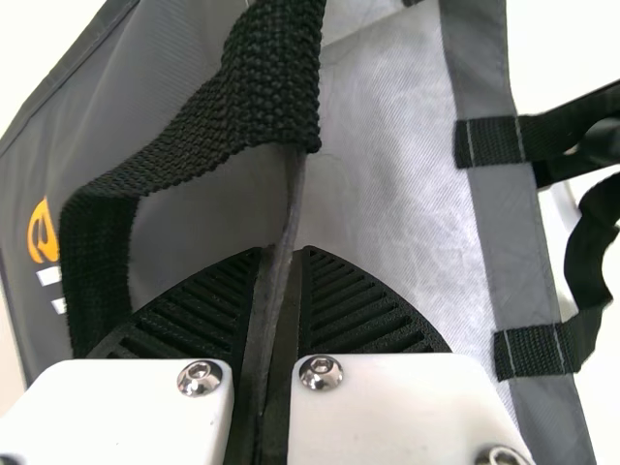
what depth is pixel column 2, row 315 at 0.368 meters.
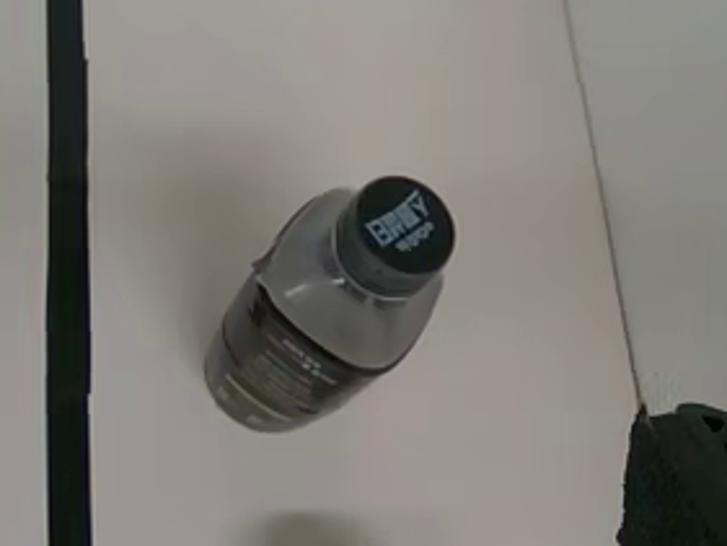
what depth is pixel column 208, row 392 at 0.478 meters.
